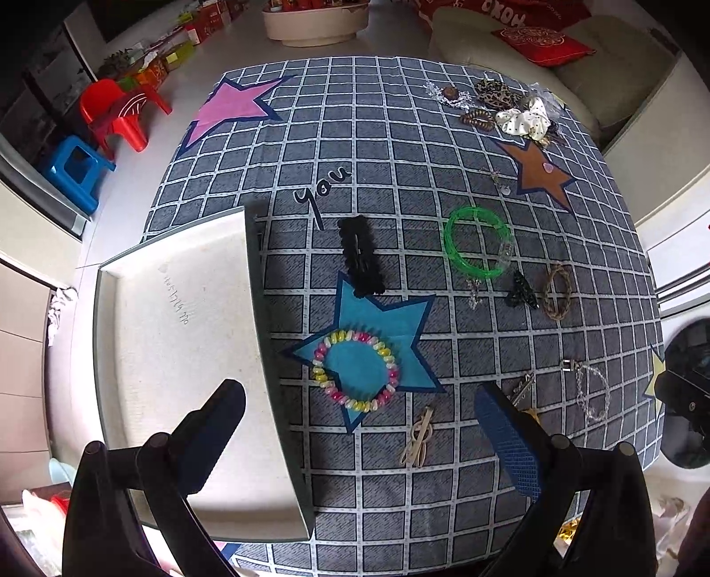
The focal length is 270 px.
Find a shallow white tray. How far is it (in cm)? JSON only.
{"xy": [178, 315], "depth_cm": 22.8}
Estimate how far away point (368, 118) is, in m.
0.303
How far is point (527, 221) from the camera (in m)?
0.266
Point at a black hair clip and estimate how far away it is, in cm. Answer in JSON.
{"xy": [356, 237], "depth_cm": 25.4}
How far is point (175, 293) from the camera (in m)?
0.234
